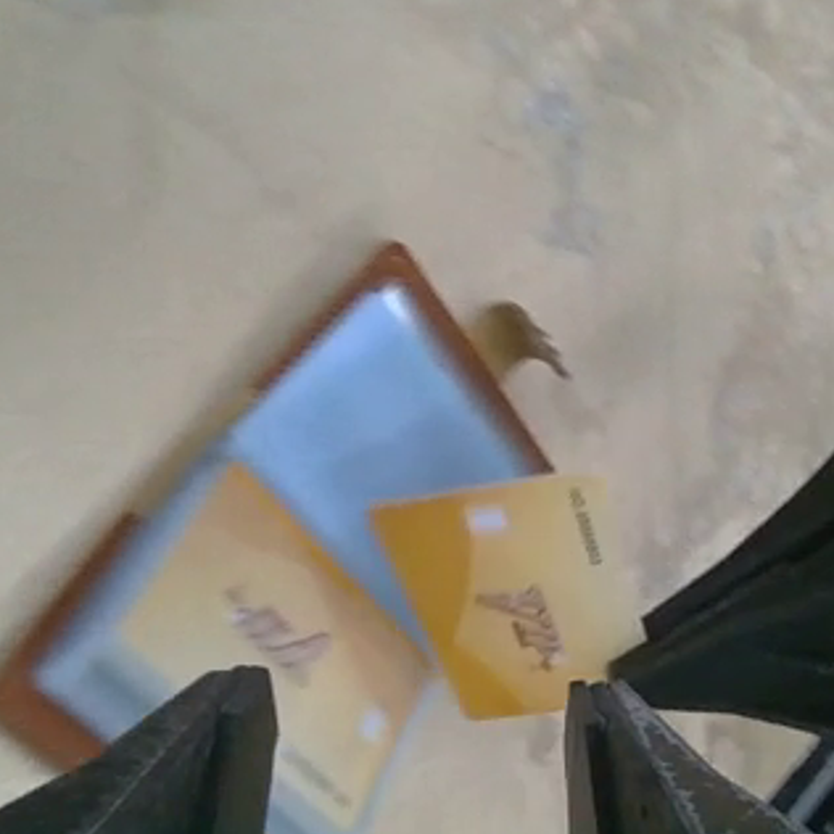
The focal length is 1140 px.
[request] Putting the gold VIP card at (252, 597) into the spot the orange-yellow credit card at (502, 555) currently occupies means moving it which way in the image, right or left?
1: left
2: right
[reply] 2
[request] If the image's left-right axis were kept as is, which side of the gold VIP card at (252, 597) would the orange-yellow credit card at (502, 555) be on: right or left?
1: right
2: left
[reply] 1
